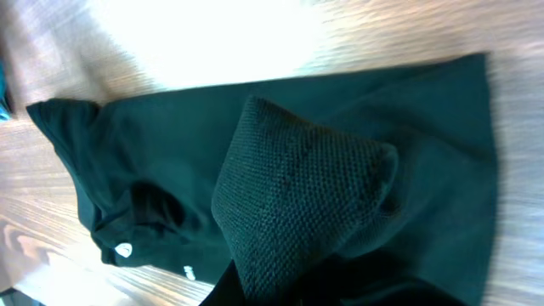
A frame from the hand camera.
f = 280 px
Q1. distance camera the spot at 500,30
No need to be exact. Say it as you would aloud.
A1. Thirteen centimetres

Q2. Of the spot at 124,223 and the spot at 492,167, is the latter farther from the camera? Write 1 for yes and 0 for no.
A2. 0

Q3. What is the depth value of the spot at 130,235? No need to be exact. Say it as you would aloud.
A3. Twenty-eight centimetres

